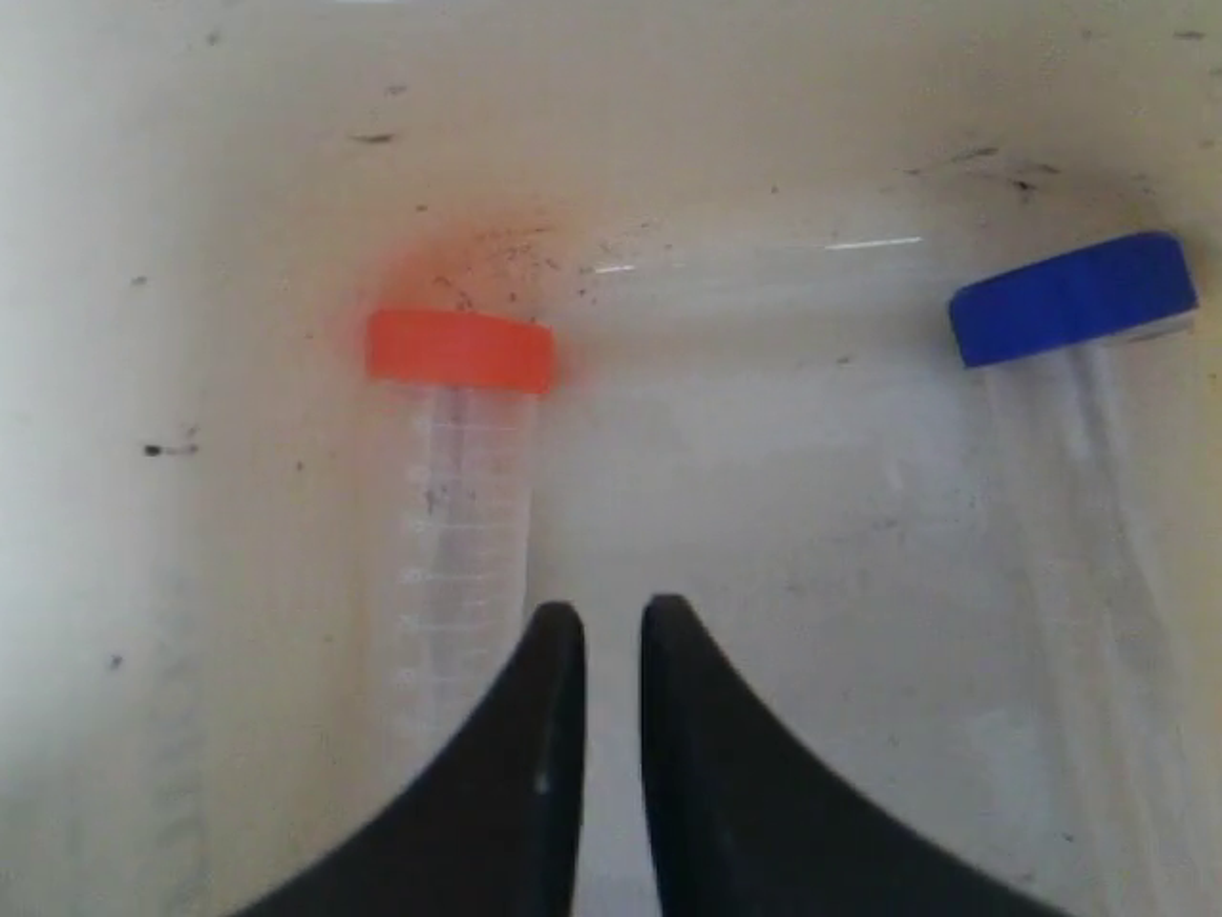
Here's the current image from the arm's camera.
Sanity check: how long is the orange cap near (x=413, y=344) really?
0.034 meters
Not the length, the width: how wide is the orange cap near (x=413, y=344)?
0.013 meters
I need the width of the blue cap near (x=1131, y=281).
0.013 meters
I need to know which is nearer the camera, the orange cap near (x=413, y=344) or the blue cap near (x=1131, y=281).
The blue cap
